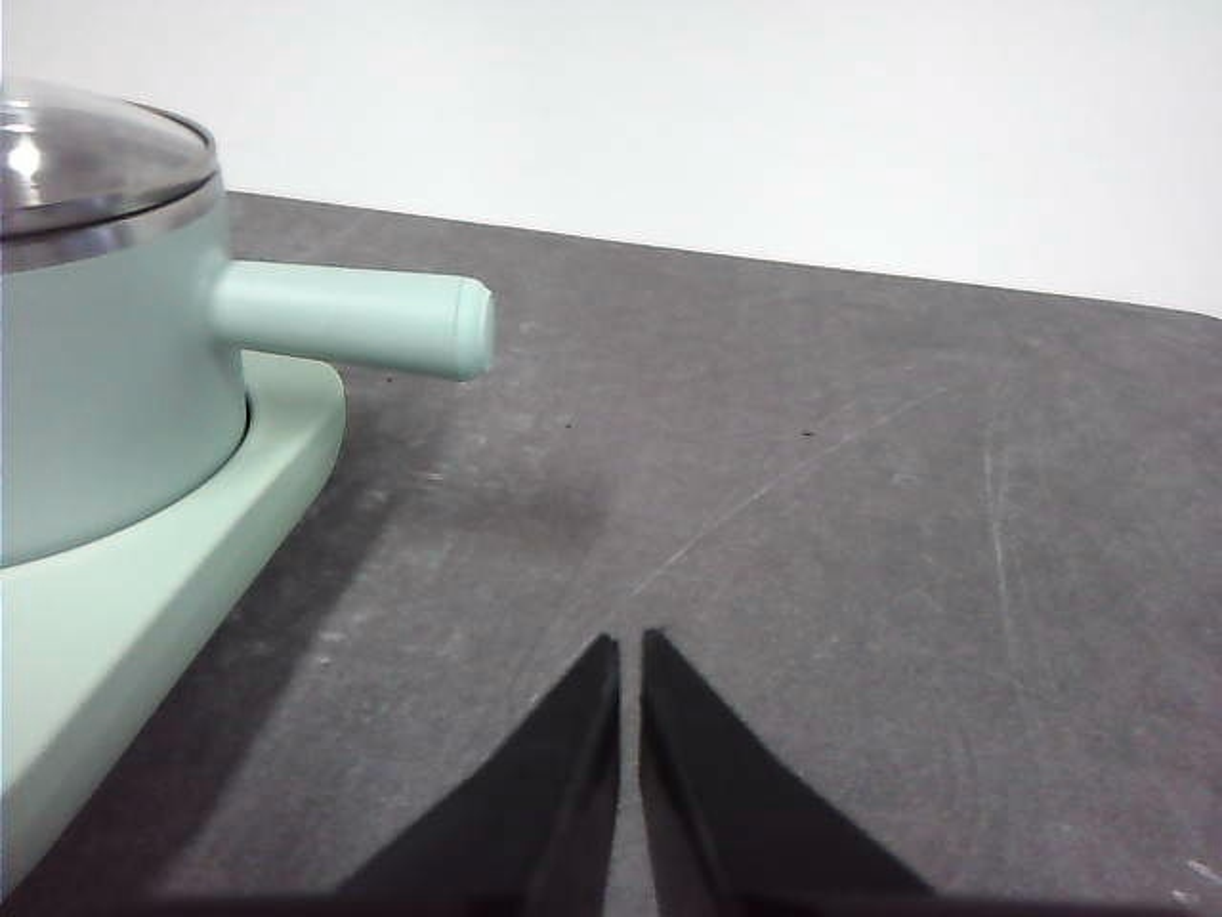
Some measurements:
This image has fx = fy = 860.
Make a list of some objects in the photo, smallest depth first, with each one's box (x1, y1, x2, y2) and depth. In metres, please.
- mint green pot: [0, 84, 495, 565], 0.227 m
- mint green stove: [0, 76, 495, 892], 0.252 m

